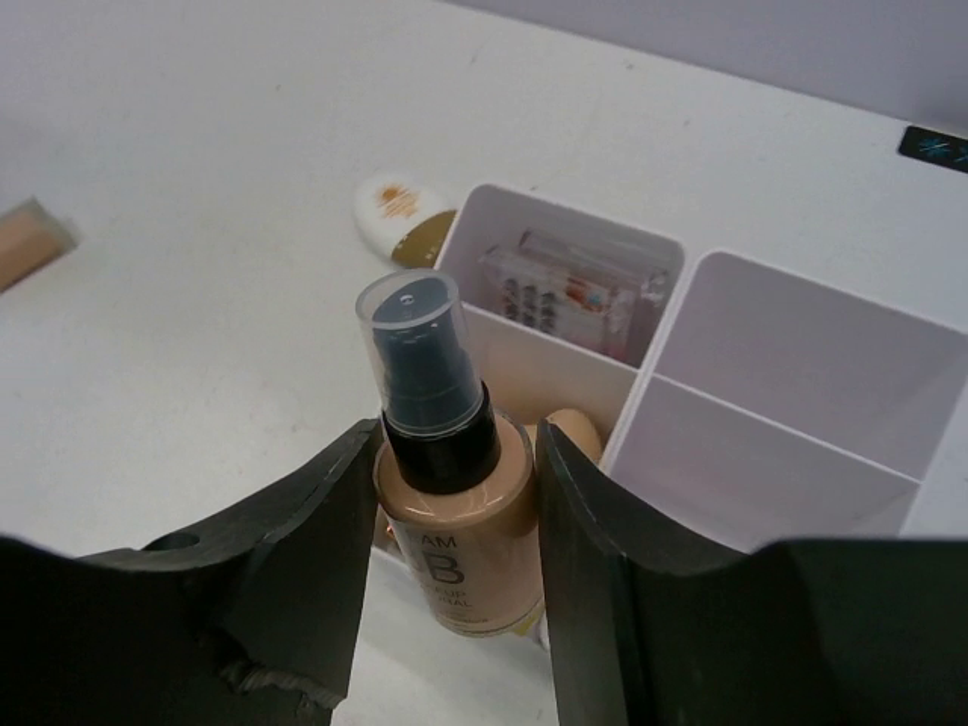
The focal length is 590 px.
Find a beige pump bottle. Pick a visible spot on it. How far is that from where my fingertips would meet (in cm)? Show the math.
Where the fingertips would meet: at (459, 437), depth ≈ 14.9 cm
Beige pump bottle: at (456, 465), depth ≈ 11.4 cm
Ahead = object depth - fingertip depth = 11.4 - 14.9 = -3.5 cm
Right of the fingertips ≈ 0.1 cm
Down from the fingertips ≈ 0.1 cm
Total distance = sqrt(ahead^2 + right^2 + down^2) = sqrt((-3.5)^2 + 0.1^2 + 0.1^2) = 3.5 cm
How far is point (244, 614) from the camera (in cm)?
6.4
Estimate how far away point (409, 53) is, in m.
0.525
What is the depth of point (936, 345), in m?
0.199
